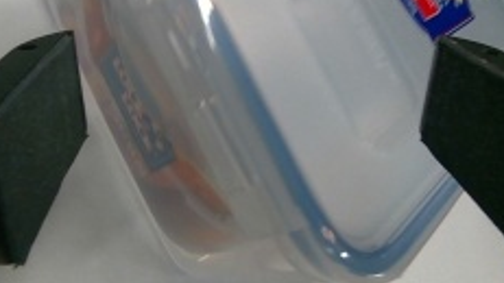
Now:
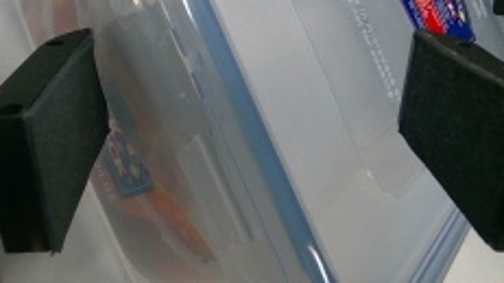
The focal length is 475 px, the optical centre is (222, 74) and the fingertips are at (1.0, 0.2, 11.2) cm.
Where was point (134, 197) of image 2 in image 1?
[161, 169]
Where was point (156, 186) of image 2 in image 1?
[178, 156]
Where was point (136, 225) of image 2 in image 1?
[164, 195]
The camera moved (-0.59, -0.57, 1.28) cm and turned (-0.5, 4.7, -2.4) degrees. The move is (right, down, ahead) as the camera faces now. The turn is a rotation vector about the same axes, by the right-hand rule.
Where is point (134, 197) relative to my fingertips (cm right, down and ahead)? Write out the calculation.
Match in image 1: (161, 169)
Lens distortion: small
Corrected for the turn = (161, 169) rotated by (0.5, -4.7, 2.4) degrees = (117, 163)
Disparity in y = 163 - 197 = -34 px
Pixels from centre = 163 - 74 = 89 px
Depth = (focal length · move down - pixels from centre · move ahead) / disparity = (475 · (-0.57) - 89 · 1.28) / (-34) = (-270.75 - 113.92) / (-34) = -384.67 / (-34) = 11.3 cm
Right of the camera = (x - centre x) · depth / focal length = (134 - 222) · 11.3 / 475 = -2.1 cm
Down from the camera = (y - centre y) · depth / focal length = (197 - 74) · 11.3 / 475 = 2.9 cm
Offset = (right, down, depth) - fingertips = (-2.1, 2.9, 11.3) - (1.0, 0.2, 11.2) = (-3.1, 2.7, 0.1) cm
Between the fingers? no
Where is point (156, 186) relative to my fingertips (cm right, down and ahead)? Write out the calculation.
Match in image 1: (178, 156)
Lens distortion: small
Corrected for the turn = (178, 156) rotated by (0.5, -4.7, 2.4) degrees = (135, 150)
Disparity in y = 150 - 186 = -36 px
Pixels from centre = 150 - 74 = 76 px
Depth = (focal length · move down - pixels from centre · move ahead) / disparity = (475 · (-0.57) - 76 · 1.28) / (-36) = (-270.75 - 97.28) / (-36) = -368.03 / (-36) = 10.2 cm
Right of the camera = (x - centre x) · depth / focal length = (156 - 222) · 10.2 / 475 = -1.4 cm
Down from the camera = (y - centre y) · depth / focal length = (186 - 74) · 10.2 / 475 = 2.4 cm
Offset = (right, down, depth) - fingertips = (-1.4, 2.4, 10.2) - (1.0, 0.2, 11.2) = (-2.4, 2.2, -1.0) cm
Between the fingers? no
